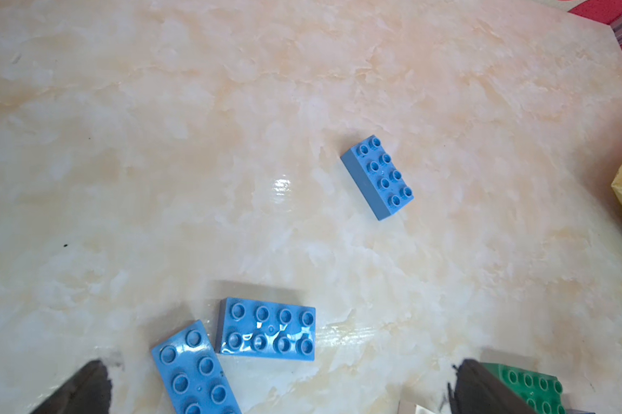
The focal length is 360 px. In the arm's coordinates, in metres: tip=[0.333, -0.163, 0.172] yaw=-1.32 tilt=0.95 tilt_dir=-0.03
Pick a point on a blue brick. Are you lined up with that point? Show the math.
Blue brick: at (203, 399)
Going straight down, the gripper lands at: (201, 361)
Error right in the image ≈ 0.002 m
Error up in the image ≈ -0.019 m
Image right, in the arm's axes = (cos(yaw), sin(yaw)) = (cos(-1.32), sin(-1.32)) = (0.248, -0.969)
Image up, in the arm's axes = (-sin(yaw), cos(yaw)) = (0.969, 0.248)
Move = error right × image right + error up × image up = 0.002 × (0.248, -0.969) + (-0.019) × (0.969, 0.248) = (-0.018, -0.007) m
New position = tip + move = (0.333, -0.163) + (-0.018, -0.007) = (0.315, -0.170) m
Distance to move = √((-0.018)² + (-0.007)²) = 0.019 m
Lined up (within 0.02 m)? 0.019 < 0.02, so yes
